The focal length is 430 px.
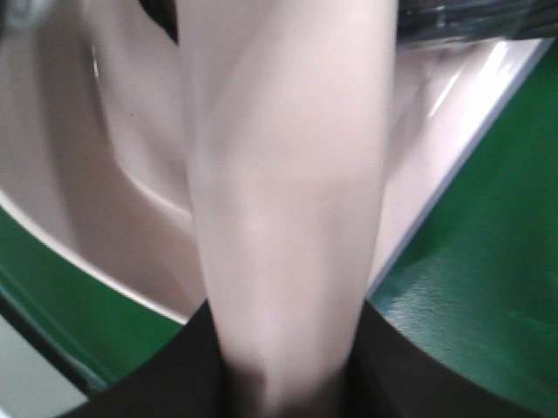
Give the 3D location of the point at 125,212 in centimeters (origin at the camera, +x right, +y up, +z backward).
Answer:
(-7.2, -0.8, -19.8)

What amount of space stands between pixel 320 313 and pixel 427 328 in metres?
0.130

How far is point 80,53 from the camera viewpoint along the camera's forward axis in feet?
0.624

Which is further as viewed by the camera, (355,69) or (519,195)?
(519,195)

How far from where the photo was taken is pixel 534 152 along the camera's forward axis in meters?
0.169

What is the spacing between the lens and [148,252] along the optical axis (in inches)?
7.36

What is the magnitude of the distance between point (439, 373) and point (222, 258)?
4.3 cm

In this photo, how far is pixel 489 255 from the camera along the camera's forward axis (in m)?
0.181

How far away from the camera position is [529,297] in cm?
18.2

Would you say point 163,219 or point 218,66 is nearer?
point 218,66

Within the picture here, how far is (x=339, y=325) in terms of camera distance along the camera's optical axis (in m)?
0.086

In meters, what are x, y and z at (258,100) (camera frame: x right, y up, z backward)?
(-0.004, 0.017, -0.078)

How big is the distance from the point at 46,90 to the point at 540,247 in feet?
0.696

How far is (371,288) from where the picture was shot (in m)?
0.193

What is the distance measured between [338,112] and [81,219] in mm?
129

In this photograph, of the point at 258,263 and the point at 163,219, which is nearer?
the point at 258,263

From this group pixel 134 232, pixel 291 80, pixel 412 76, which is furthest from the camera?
pixel 134 232

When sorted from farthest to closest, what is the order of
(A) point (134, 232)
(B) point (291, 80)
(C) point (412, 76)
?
(A) point (134, 232) → (C) point (412, 76) → (B) point (291, 80)

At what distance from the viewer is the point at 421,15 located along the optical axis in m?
0.141

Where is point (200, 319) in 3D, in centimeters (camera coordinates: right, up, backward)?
(-1.7, -2.6, -9.0)

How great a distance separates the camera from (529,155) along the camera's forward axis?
6.69 inches

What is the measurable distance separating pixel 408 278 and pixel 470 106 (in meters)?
0.076
